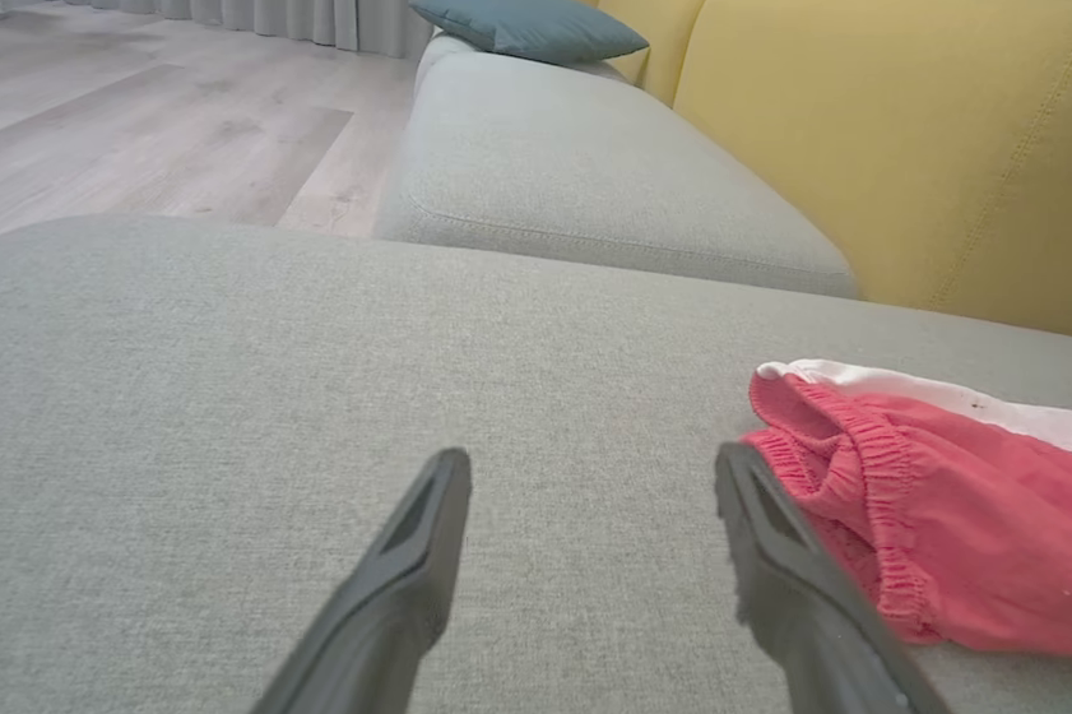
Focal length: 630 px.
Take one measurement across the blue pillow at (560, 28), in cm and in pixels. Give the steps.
Physical size ≈ 65.3 cm
Edges: (412, 0), (647, 45)
Size in pixels = sqrt((647 - 412)^2 + (45 - 0)^2) = 239 px
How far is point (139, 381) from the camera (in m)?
0.26
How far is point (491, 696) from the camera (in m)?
0.18
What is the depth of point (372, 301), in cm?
35.1
